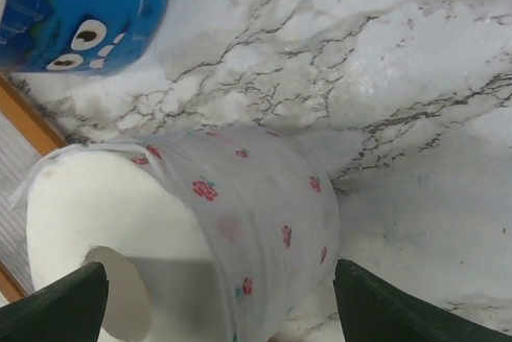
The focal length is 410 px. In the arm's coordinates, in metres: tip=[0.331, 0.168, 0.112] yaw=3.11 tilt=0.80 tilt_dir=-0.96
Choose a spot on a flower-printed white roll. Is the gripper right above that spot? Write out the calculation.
Flower-printed white roll: pixel (212, 224)
Where the gripper would land: (219, 269)
Error right in the image: about 0.005 m
Error up in the image: about 0.021 m
Image right, in the arm's axes = (cos(yaw), sin(yaw)) = (cos(3.11), sin(3.11)) = (-1.000, 0.032)
Image up, in the arm's axes = (-sin(yaw), cos(yaw)) = (-0.032, -1.000)
Move = error right * image right + error up * image up = 0.005 * (-1.000, 0.032) + 0.021 * (-0.032, -1.000) = (-0.006, -0.021) m
Goal = tip + move = (0.331, 0.168) + (-0.006, -0.021) = (0.325, 0.147) m
Length of the move = sqrt((-0.006)^2 + (-0.021)^2) = 0.022 m
Lined up (within 0.02 m)? 0.022 >= 0.02, so no
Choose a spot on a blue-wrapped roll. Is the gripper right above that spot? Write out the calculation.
Blue-wrapped roll: pixel (55, 9)
Where the gripper would land: (219, 269)
Error right in the image: about -0.101 m
Error up in the image: about 0.103 m
Image right, in the arm's axes = (cos(yaw), sin(yaw)) = (cos(3.11), sin(3.11)) = (-1.000, 0.032)
Image up, in the arm's axes = (-sin(yaw), cos(yaw)) = (-0.032, -1.000)
Move = error right * image right + error up * image up = -0.101 * (-1.000, 0.032) + 0.103 * (-0.032, -1.000) = (0.098, -0.106) m
Goal = tip + move = (0.331, 0.168) + (0.098, -0.106) = (0.429, 0.062) m
Length of the move = sqrt(0.098^2 + (-0.106)^2) = 0.144 m
Lined up (within 0.02 m)? 0.144 >= 0.02, so no
